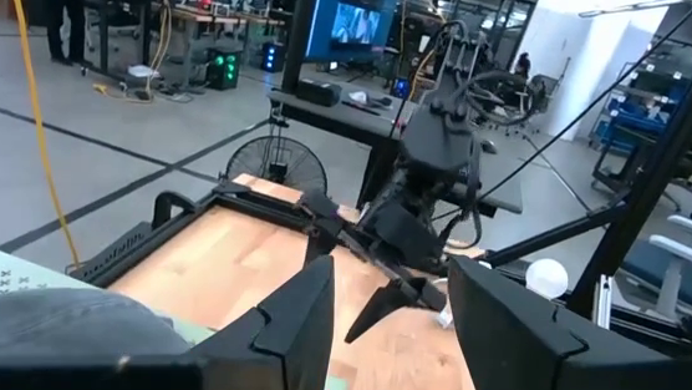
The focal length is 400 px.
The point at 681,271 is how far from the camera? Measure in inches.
Roughly 66.0 inches.
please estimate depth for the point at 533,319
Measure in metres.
Roughly 0.069 metres.
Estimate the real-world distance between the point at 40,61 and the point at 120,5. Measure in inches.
Roughly 41.4 inches.
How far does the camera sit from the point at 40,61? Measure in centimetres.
Roughly 429.9 centimetres.
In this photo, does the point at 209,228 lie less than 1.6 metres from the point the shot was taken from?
Yes.
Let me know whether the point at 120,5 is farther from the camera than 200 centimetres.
Yes.
